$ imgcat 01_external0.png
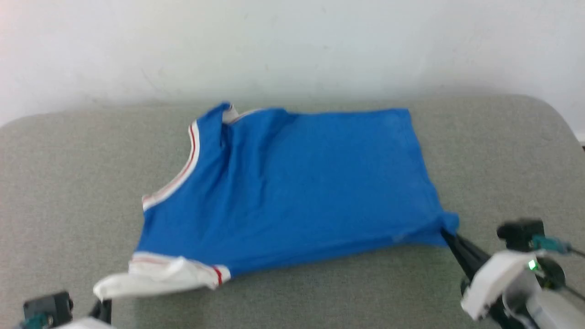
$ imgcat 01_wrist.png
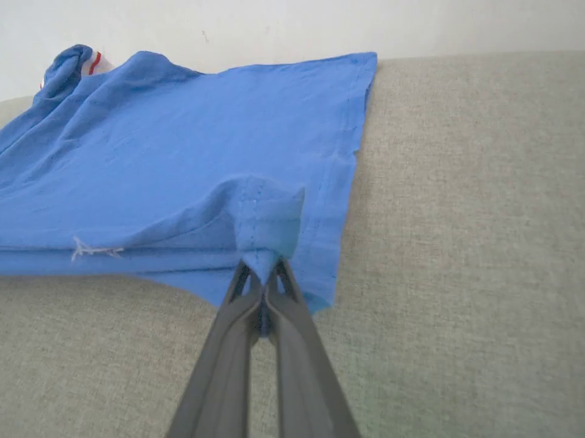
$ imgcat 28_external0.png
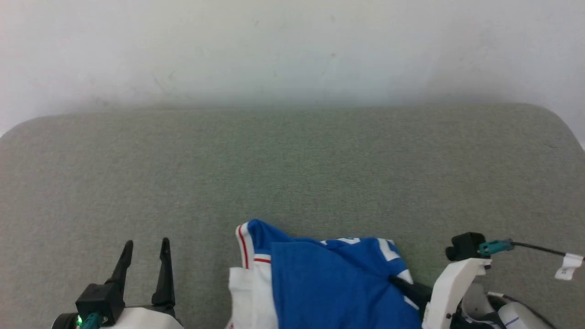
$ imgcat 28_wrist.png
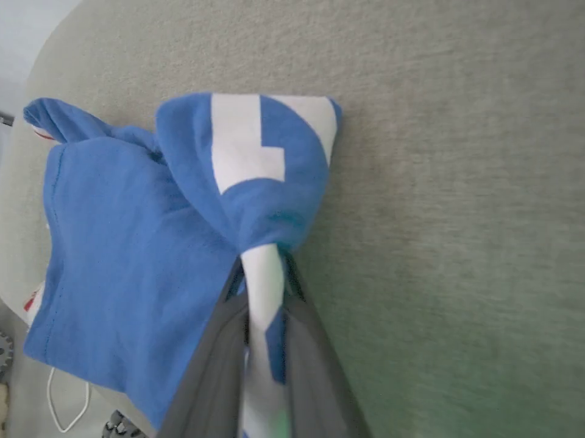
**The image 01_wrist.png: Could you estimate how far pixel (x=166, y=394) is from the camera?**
Around 5.4 inches

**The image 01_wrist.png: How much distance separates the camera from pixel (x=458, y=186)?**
Around 7.4 inches

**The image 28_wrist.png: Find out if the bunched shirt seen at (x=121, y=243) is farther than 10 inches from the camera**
No

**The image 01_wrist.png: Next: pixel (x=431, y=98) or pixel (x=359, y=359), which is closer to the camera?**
Pixel (x=359, y=359)

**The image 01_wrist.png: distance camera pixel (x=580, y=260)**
Around 6.0 inches

